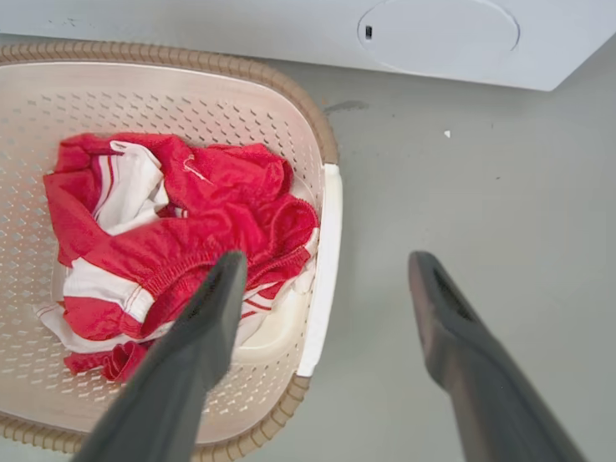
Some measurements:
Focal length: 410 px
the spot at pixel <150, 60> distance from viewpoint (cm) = 28.8
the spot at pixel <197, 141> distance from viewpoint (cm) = 40.3
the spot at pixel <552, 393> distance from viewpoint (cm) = 35.4
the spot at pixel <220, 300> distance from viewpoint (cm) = 10.5
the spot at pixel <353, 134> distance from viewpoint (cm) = 41.2
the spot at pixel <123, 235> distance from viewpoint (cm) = 33.9
